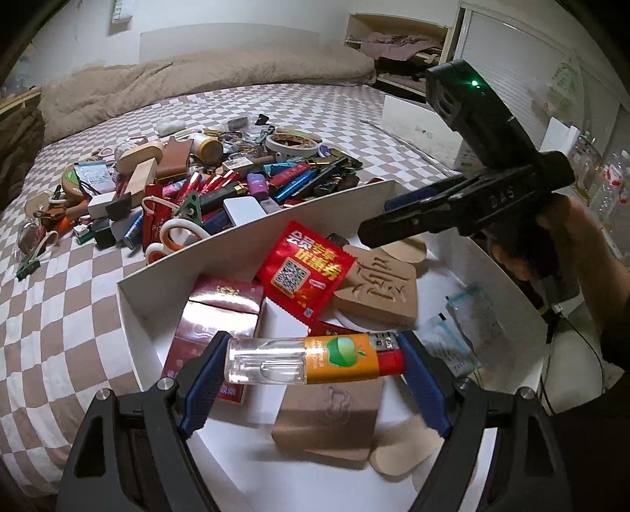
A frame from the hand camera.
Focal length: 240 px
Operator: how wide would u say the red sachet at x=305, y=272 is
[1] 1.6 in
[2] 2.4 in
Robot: 2
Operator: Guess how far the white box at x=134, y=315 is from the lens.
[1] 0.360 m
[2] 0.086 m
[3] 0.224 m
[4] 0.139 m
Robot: 4
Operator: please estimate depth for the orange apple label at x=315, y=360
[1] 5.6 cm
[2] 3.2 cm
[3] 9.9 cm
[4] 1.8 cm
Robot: 3
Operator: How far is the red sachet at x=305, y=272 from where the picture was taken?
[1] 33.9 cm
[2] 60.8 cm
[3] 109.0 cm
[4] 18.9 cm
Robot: 4
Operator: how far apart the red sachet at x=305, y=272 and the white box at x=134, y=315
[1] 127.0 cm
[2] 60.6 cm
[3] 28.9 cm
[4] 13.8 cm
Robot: 4
